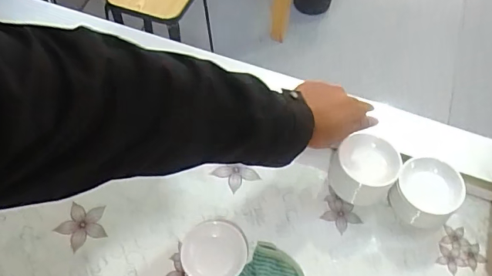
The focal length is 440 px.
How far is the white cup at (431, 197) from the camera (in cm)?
60.9
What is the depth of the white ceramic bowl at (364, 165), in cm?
63.0
